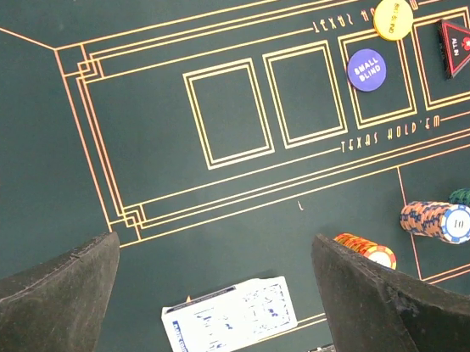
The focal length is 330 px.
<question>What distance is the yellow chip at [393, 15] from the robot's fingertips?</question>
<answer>about 38.8 cm</answer>
